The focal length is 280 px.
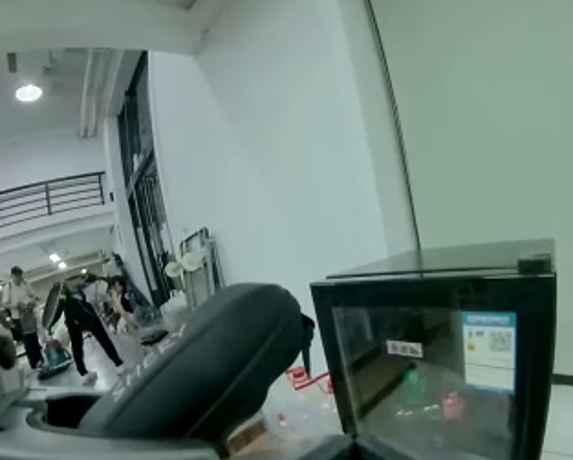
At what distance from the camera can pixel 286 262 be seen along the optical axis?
1452 millimetres

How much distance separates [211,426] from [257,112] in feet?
5.237

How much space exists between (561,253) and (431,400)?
2.615 ft

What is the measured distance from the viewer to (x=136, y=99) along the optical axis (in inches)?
191.45

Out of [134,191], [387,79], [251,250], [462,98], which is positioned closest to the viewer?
[462,98]

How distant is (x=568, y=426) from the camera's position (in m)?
0.497

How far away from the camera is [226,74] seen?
1.753 metres

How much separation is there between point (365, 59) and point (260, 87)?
0.595 meters

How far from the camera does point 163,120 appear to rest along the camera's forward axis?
2.706 m

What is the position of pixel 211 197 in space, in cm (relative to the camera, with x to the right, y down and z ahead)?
(-53.6, -24.2, 204.9)

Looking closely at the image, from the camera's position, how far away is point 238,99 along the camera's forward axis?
1663 millimetres

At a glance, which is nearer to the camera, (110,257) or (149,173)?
(149,173)

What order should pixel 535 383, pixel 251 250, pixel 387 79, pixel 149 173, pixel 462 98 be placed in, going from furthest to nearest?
pixel 149 173
pixel 251 250
pixel 387 79
pixel 462 98
pixel 535 383

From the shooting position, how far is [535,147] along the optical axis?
0.709 meters

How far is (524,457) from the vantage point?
0.196 meters

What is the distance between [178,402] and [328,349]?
0.416m

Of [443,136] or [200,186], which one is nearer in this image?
[443,136]

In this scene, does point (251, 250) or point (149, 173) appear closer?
point (251, 250)

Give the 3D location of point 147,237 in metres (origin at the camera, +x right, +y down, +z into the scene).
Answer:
(-2.430, 0.055, 4.825)

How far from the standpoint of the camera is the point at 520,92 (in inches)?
28.75

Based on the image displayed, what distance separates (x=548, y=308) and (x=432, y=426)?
0.859ft

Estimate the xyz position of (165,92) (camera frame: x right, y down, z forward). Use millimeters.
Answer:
(-1167, -1328, 2626)

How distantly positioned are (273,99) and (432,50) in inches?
30.24
